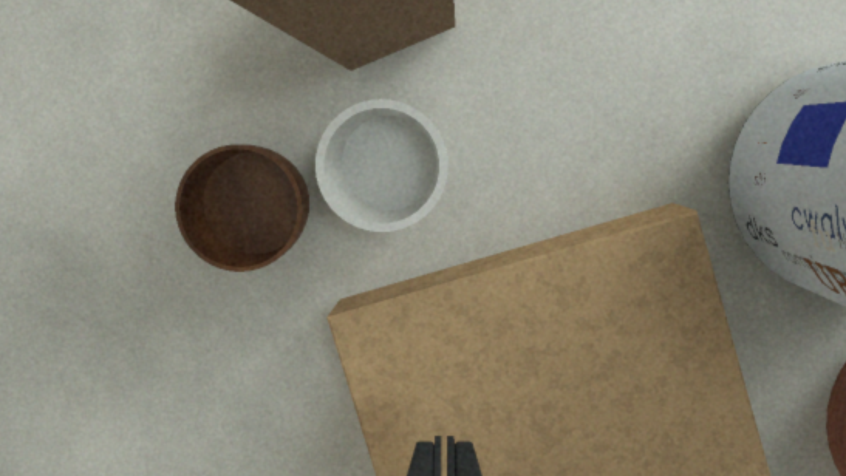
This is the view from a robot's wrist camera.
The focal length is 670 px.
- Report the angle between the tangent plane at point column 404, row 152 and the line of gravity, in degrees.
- 90 deg
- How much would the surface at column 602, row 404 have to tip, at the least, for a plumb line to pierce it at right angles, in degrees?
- 0 deg
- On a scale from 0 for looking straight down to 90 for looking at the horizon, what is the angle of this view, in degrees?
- 9 deg
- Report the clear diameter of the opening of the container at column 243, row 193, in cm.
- 3.2 cm
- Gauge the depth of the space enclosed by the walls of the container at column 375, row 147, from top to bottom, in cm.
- 1.8 cm
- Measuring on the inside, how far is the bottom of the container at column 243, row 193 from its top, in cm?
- 1.4 cm
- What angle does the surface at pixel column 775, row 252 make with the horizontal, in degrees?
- 90 deg
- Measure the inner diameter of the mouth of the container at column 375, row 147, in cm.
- 3.0 cm
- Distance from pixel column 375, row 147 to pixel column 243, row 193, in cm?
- 4.1 cm
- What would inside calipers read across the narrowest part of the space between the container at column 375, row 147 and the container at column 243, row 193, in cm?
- 0.6 cm
